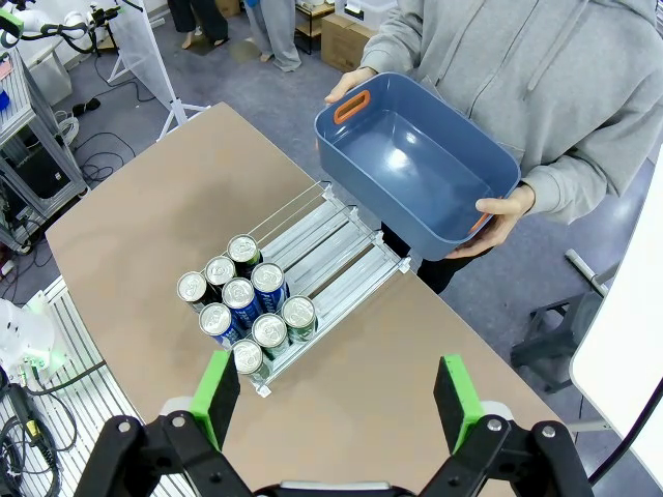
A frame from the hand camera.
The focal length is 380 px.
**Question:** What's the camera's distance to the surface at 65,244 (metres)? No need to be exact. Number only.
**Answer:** 0.74

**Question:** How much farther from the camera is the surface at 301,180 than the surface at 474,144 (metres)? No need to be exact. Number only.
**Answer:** 0.29

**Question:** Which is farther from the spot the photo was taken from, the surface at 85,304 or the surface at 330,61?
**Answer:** surface at 330,61

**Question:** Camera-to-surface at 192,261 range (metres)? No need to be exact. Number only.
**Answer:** 0.74

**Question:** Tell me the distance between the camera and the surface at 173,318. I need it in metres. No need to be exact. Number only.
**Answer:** 0.69

